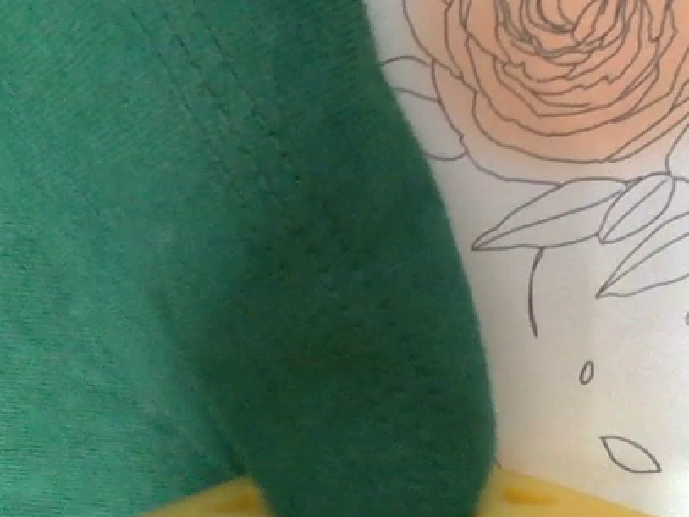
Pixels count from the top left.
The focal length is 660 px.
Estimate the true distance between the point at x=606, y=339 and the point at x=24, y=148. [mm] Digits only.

74

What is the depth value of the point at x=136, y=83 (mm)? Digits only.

68

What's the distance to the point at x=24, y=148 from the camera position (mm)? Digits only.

74

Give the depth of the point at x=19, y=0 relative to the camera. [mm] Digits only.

67

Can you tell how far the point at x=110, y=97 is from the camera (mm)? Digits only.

69

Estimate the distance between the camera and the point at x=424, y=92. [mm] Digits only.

76

